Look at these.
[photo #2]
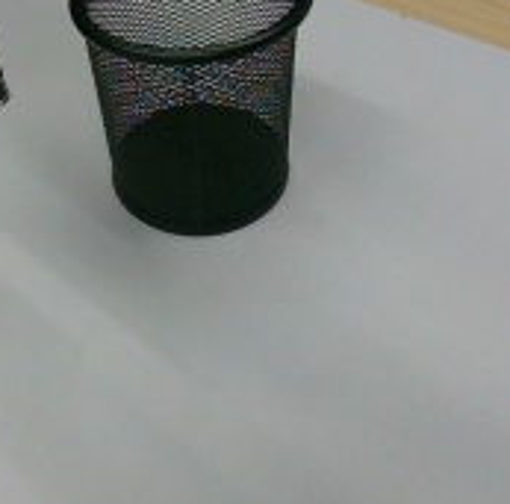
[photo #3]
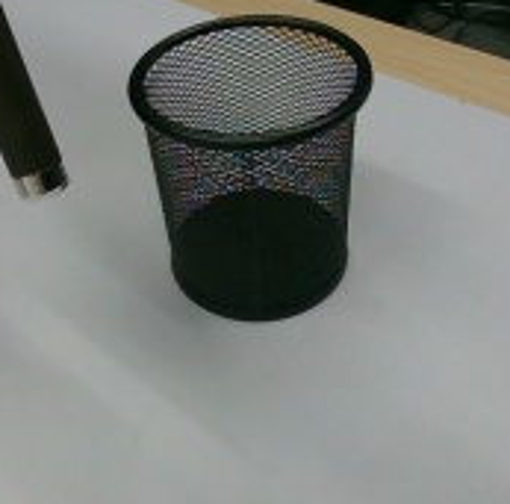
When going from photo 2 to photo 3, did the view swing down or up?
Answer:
Up.
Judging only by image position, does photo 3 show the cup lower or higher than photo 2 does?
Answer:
Lower.
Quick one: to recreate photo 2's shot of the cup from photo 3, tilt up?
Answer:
No.
